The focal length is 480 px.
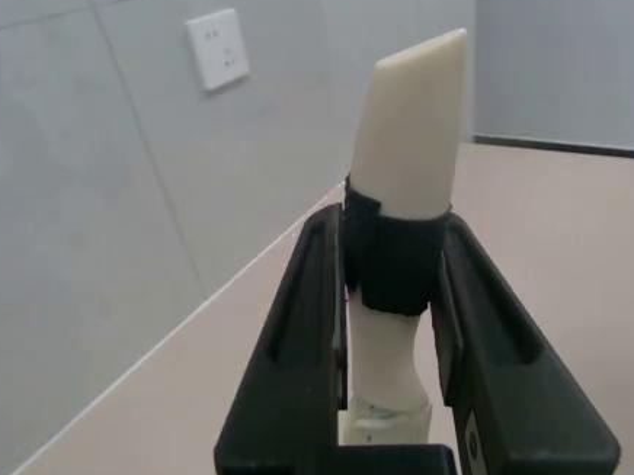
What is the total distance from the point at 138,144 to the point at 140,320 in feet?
0.676

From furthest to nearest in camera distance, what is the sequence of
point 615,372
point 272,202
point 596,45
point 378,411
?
point 596,45 > point 272,202 > point 615,372 > point 378,411

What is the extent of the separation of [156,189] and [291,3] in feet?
1.199

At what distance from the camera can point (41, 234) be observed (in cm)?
47.0

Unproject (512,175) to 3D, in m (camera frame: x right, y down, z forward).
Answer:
(0.399, -0.128, 0.940)

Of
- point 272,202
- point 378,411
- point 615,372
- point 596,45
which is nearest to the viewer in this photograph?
point 378,411

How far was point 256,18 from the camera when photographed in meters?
0.665

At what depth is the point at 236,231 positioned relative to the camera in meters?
0.692

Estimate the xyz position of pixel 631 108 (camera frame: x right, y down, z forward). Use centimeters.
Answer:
(135.2, -55.8, 193.6)

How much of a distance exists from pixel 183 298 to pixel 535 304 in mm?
458

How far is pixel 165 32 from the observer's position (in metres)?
0.549

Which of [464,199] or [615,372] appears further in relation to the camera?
[464,199]

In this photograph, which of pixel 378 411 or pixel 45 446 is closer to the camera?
pixel 378 411

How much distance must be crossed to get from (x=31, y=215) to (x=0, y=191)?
0.034m

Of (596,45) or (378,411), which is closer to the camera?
(378,411)

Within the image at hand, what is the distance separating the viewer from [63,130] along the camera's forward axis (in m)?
0.473

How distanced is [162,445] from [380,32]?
32.59 inches

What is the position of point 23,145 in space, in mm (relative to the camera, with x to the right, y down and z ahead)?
(-266, -83, 446)

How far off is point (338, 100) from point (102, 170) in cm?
47.7

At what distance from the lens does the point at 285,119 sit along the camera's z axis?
0.748 m

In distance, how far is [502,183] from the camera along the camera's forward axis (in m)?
0.916

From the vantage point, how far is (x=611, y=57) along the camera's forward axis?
1.865m

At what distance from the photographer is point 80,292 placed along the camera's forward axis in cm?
51.1
